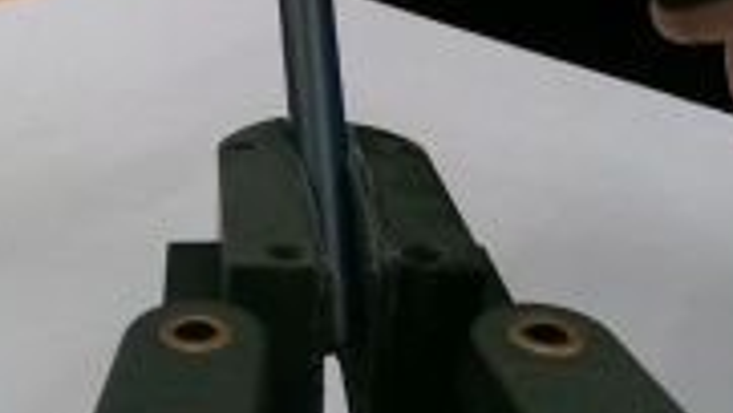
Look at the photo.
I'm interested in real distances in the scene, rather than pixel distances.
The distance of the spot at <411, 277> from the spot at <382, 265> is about 0.3 cm.
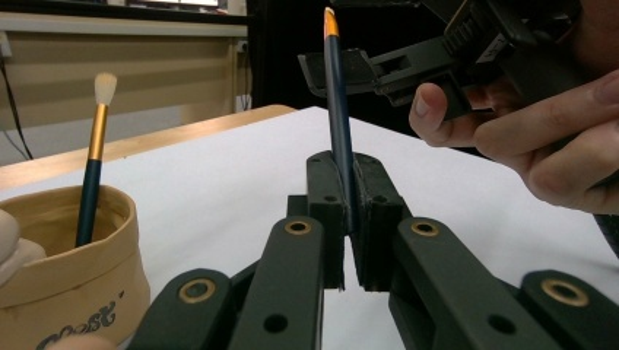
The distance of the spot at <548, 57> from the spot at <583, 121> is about 4.3 cm.
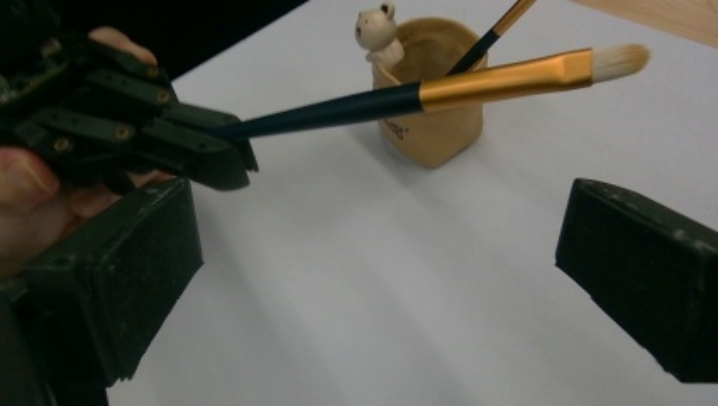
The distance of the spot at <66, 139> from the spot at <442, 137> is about 20.4 cm.
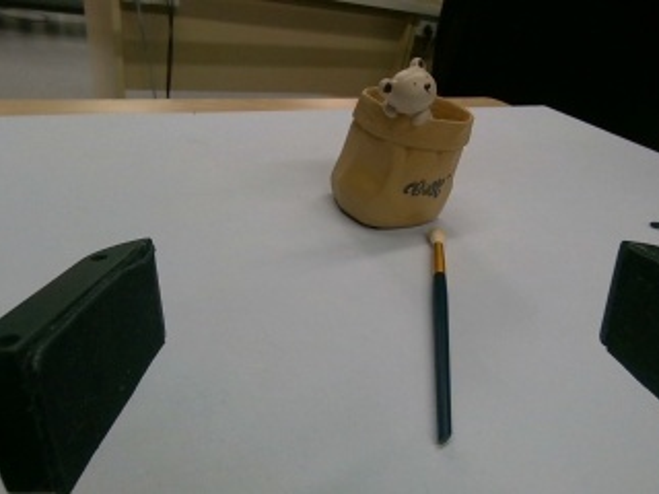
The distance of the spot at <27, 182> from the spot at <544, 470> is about 31.1 cm.
